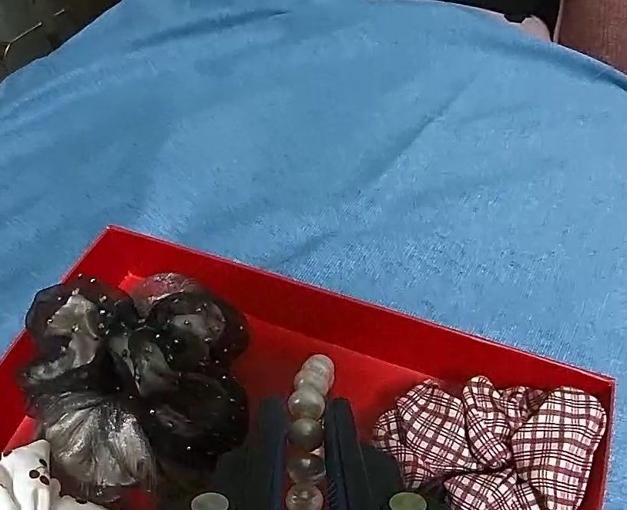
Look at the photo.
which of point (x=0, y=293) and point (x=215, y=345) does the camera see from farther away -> point (x=0, y=293)
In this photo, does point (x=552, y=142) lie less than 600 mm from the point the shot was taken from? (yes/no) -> Yes.
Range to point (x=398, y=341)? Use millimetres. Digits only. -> 182
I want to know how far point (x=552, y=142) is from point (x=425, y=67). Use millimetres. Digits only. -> 127
